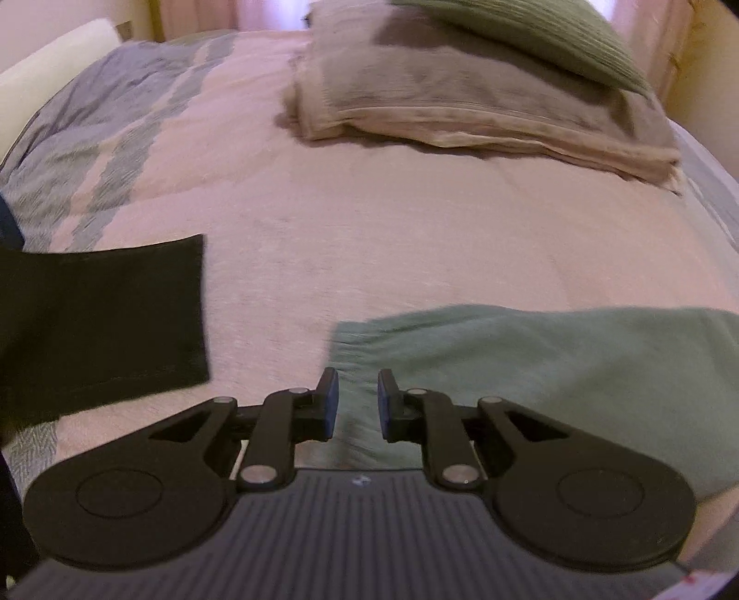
<question>Which is farther away in this picture, the surface at x=148, y=97 or the surface at x=378, y=243?</question>
<answer>The surface at x=148, y=97.</answer>
<question>In this picture, how far from the camera is the surface at x=448, y=355? Roughly is fine.</question>
<answer>~23 cm.</answer>
<question>What depth does the camera see the surface at x=275, y=209 at? Roughly is fine.</question>
<answer>~30 cm.</answer>
<question>Depth to the surface at x=203, y=300, please. Roughly is fine.</question>
<answer>~25 cm.</answer>
<question>Depth to the surface at x=524, y=233, please. Roughly is fine.</question>
<answer>~31 cm.</answer>
<question>Could you estimate how far the surface at x=252, y=245 is from the camera? Roughly is fine.</question>
<answer>~28 cm.</answer>
